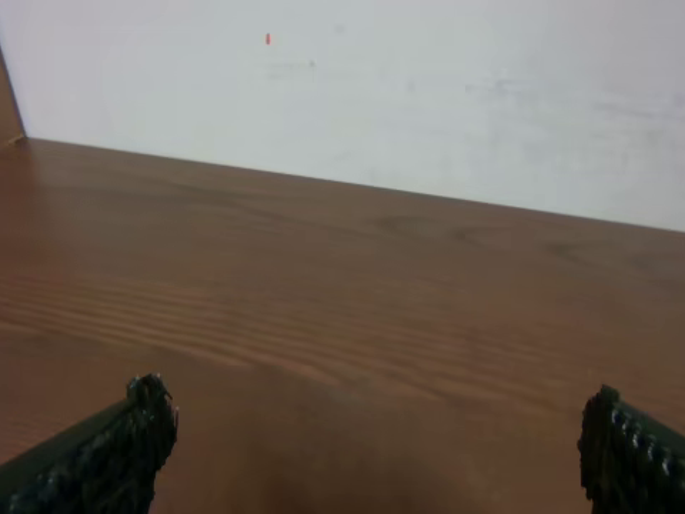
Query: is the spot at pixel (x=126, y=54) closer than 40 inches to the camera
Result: yes
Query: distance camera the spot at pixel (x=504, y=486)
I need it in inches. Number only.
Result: 10.4
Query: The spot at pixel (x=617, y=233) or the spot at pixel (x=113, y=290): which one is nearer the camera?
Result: spot at pixel (x=113, y=290)
